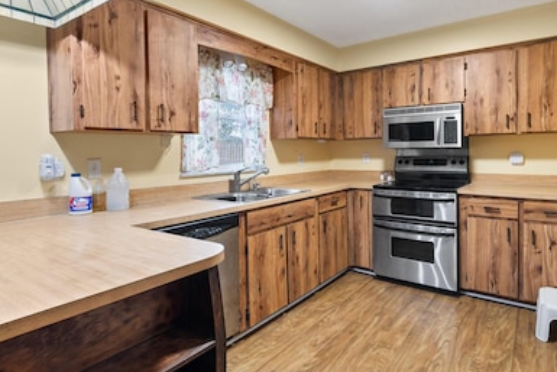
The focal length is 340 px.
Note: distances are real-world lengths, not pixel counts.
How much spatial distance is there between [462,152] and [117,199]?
9.82 ft

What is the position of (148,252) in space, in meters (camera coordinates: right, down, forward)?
(-0.42, 0.21, 1.23)

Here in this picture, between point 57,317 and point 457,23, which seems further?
point 457,23

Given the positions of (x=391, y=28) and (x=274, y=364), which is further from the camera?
(x=391, y=28)

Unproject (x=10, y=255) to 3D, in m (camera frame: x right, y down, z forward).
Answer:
(-0.88, 0.22, 1.30)

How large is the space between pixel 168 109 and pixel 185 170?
0.58m

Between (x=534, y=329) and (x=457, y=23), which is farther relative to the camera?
(x=457, y=23)

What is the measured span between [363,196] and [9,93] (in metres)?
2.76

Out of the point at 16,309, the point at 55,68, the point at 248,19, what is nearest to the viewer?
the point at 16,309

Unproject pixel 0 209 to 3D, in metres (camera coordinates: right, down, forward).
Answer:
(-1.36, 0.10, 1.92)

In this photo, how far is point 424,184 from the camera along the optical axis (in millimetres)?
3194

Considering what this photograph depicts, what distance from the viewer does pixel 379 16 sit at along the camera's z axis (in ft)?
9.66

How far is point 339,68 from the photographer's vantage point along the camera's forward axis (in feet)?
12.8

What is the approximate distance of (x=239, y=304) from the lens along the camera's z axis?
2.34 meters

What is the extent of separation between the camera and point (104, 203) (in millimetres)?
2275

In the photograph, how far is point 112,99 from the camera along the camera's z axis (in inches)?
80.4

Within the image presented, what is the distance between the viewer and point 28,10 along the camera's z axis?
5.28 ft

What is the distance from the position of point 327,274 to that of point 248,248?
1119mm

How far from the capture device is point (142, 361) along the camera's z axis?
3.70 feet

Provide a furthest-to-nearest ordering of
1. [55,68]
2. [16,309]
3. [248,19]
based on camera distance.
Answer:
1. [248,19]
2. [55,68]
3. [16,309]

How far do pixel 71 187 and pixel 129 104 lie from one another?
0.56 m

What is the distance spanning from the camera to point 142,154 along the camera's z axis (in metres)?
2.48

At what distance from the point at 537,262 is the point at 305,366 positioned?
1.94 metres
